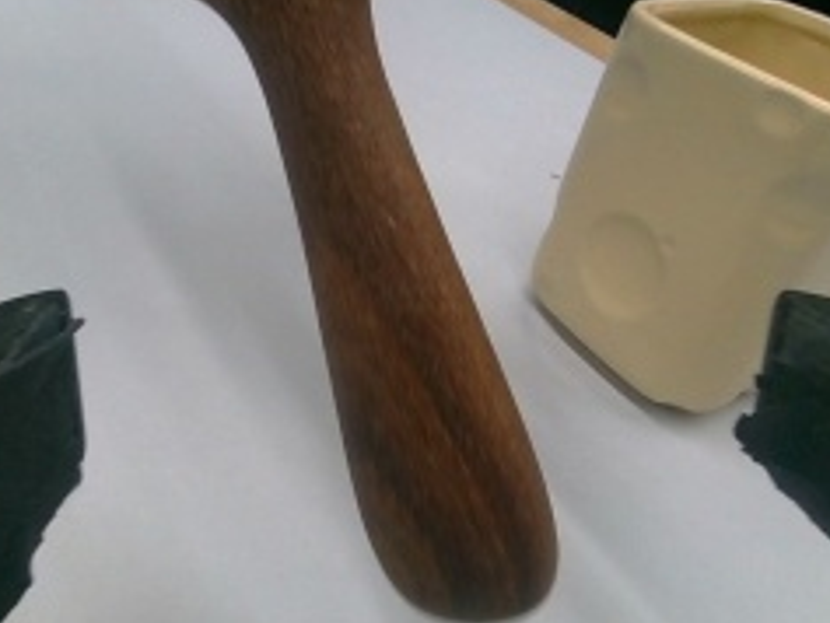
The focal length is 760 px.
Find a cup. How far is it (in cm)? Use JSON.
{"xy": [779, 131], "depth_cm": 18.6}
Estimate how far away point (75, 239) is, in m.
0.27
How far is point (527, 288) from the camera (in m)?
0.29
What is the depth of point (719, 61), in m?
0.19
